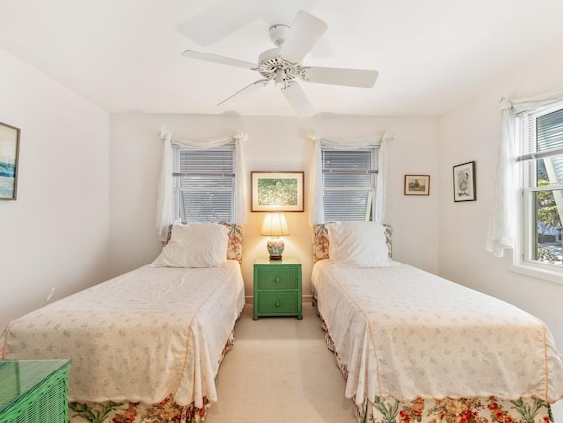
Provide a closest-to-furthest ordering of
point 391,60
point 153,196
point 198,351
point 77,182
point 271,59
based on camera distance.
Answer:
point 198,351 < point 271,59 < point 391,60 < point 77,182 < point 153,196

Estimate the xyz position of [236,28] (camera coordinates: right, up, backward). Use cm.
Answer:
(-29, 119, -183)

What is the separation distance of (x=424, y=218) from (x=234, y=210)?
2403mm

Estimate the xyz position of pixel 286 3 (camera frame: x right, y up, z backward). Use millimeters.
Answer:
(28, 1184, -1609)

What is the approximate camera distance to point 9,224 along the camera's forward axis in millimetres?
2178

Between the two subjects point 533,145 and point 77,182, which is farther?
point 77,182

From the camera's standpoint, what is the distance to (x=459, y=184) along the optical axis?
320 centimetres

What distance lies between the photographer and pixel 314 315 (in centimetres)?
313

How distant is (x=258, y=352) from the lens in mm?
2355

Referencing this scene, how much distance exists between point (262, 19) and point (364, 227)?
216 cm

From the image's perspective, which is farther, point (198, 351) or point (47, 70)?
point (47, 70)

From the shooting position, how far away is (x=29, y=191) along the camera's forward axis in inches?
93.1

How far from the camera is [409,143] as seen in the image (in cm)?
356

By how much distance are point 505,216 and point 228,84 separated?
273 centimetres

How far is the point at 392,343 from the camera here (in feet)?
4.73

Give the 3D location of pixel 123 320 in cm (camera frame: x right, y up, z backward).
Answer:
(-84, -58, -149)

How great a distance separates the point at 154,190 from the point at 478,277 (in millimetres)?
3759

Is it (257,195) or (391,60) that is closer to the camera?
(391,60)

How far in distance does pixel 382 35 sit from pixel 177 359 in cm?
234

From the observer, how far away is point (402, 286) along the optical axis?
6.89 ft

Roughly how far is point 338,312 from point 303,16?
180cm

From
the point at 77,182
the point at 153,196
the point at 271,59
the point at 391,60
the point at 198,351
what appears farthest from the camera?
the point at 153,196

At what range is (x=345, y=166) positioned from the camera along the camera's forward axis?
11.8 ft
